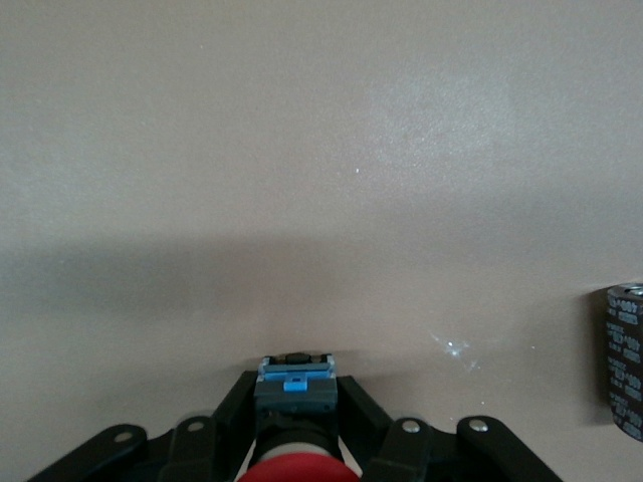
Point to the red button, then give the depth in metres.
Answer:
[298,464], 0.098 metres

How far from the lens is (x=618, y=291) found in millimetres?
165

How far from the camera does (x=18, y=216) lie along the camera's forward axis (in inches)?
6.06

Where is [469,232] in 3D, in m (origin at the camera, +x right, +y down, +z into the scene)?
(0.062, -0.006, 0.166)

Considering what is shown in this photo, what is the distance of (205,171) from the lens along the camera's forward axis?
0.16 meters

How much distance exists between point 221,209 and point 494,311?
0.411ft

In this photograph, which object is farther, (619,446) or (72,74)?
(619,446)

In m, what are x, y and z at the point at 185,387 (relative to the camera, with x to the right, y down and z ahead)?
(-0.059, 0.060, 0.165)

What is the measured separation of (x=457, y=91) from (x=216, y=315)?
0.14 metres

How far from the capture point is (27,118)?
15.0 centimetres

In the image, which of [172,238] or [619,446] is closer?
[172,238]

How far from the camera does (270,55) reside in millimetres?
154

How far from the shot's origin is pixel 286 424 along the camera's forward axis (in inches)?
4.79

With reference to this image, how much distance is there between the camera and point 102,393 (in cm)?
16.3

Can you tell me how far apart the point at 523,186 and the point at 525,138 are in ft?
0.07

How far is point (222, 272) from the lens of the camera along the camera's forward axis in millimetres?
161

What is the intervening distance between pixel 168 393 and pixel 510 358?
151 millimetres
